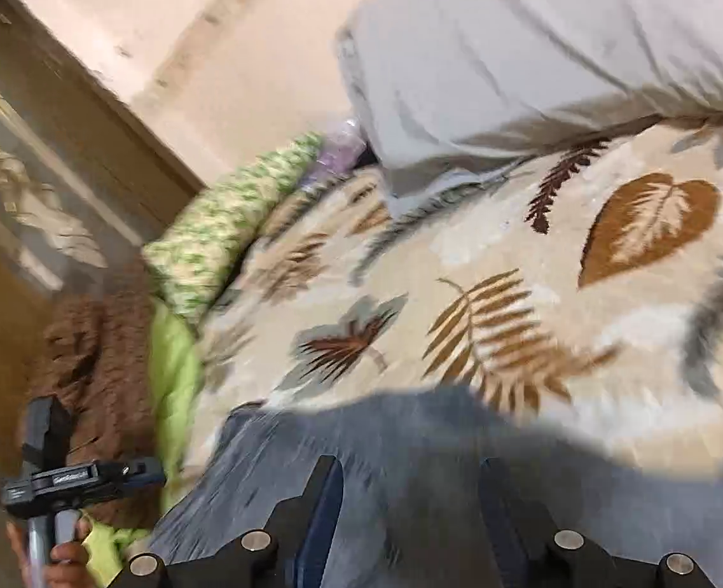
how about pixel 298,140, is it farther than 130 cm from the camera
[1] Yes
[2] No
[2] No
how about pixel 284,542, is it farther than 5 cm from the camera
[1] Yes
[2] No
[1] Yes
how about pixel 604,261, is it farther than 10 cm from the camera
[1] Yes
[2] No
[1] Yes
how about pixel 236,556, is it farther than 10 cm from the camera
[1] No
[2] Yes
[1] No
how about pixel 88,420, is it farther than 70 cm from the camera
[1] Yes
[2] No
[2] No
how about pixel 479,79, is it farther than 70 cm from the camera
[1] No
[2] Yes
[1] No
